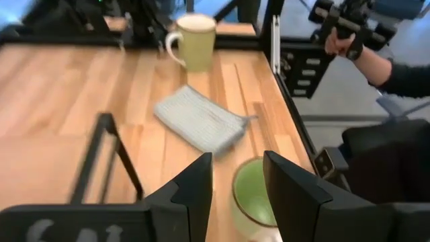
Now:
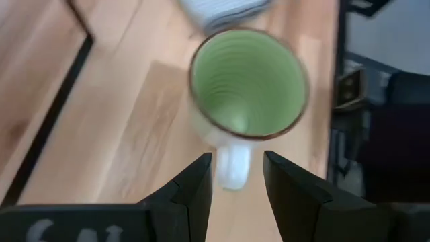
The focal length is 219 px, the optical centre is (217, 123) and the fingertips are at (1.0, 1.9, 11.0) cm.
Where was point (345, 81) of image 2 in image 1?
[318, 159]
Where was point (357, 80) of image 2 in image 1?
[325, 156]
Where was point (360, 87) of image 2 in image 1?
[330, 161]
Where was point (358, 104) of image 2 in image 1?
[334, 172]
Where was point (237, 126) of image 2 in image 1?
[262, 219]
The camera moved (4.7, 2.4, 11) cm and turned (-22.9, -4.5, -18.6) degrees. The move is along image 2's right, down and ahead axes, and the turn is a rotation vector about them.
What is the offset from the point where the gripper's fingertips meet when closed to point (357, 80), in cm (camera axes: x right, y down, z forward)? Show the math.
Match in image 1: (325, 156)
Lens distortion: small, but the shift is too small to rely on once the turn is undone
Depth by eye ≈ 25.3 cm
Right of the camera ≈ 16.4 cm
Down from the camera ≈ -5.0 cm
Offset = (right, down, depth) - fingertips = (16.4, -5.0, 25.3) - (1.0, 1.9, 11.0) = (15.4, -6.9, 14.3) cm
Would the fingertips close on that exact spot? no
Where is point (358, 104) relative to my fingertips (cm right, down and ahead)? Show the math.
Match in image 1: (334, 172)
Lens distortion: small, but the shift is too small to rely on once the turn is undone
Depth by eye ≈ 24.7 cm
Right of the camera ≈ 16.2 cm
Down from the camera ≈ -2.1 cm
Offset = (right, down, depth) - fingertips = (16.2, -2.1, 24.7) - (1.0, 1.9, 11.0) = (15.2, -4.0, 13.7) cm
Would the fingertips close on that exact spot? no
